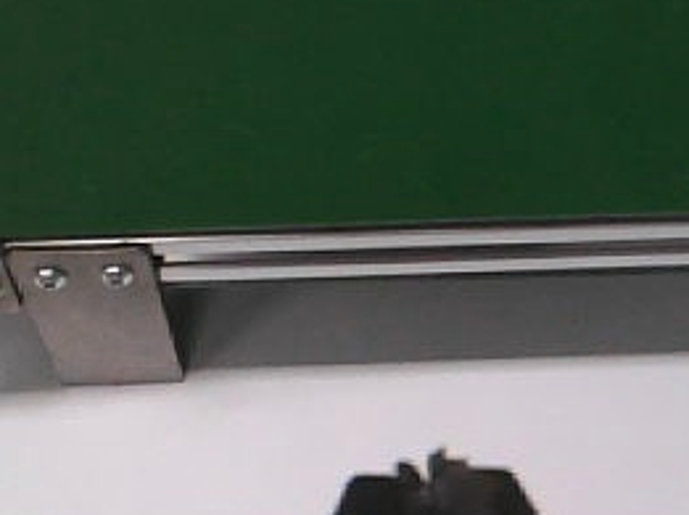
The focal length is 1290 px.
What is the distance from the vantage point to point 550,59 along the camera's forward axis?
0.334m

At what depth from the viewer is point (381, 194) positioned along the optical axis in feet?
1.028

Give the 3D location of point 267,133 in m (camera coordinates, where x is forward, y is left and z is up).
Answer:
(0.324, 0.019, 0.031)

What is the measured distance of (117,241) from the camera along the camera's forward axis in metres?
0.309

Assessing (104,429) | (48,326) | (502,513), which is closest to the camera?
(502,513)

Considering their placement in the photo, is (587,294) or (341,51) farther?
(587,294)

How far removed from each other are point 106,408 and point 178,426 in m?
0.021

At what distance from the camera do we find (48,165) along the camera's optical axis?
1.049 ft

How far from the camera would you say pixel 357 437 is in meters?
0.357

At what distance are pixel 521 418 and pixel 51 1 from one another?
0.556ft

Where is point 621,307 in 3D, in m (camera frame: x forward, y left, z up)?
(0.375, -0.081, -0.015)

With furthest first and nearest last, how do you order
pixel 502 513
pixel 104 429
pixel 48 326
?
pixel 104 429 > pixel 48 326 > pixel 502 513

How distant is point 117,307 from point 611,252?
0.124 meters

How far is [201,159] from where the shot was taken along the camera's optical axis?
1.049 feet

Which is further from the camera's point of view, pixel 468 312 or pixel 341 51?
pixel 468 312

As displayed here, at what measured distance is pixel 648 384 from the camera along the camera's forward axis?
36.2cm

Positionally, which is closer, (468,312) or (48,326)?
(48,326)

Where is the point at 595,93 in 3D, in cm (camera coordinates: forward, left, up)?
(32.7, -6.4, 4.2)

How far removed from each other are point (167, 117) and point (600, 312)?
13.8 cm

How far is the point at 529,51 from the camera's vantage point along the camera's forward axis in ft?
1.099

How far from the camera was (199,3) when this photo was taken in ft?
1.138

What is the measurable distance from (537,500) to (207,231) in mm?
116

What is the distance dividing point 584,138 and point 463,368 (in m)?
0.082
